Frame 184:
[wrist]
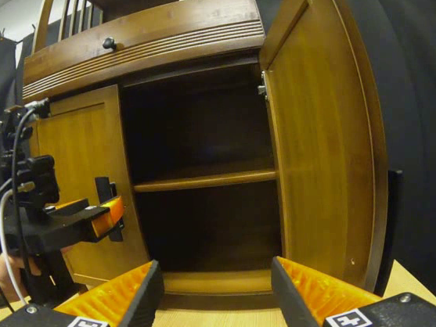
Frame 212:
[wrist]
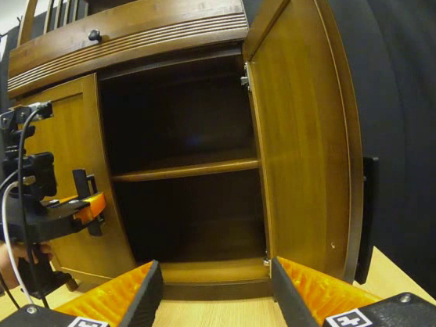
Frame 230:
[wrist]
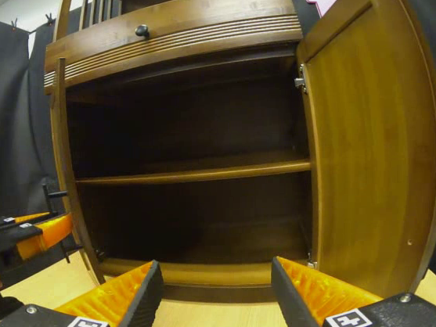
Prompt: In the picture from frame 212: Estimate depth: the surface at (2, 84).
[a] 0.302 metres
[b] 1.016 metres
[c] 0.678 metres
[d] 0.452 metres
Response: b

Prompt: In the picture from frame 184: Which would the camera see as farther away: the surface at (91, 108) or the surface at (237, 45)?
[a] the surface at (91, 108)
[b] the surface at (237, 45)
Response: a

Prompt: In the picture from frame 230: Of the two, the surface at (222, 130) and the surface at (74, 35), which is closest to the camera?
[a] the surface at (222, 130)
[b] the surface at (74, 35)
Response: b

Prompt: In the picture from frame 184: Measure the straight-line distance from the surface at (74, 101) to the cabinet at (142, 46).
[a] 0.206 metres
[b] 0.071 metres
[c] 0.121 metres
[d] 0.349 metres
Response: a

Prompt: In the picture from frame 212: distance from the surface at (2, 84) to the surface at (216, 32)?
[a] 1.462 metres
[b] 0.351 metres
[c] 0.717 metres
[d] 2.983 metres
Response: a

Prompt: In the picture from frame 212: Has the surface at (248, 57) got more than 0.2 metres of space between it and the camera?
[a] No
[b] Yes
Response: b

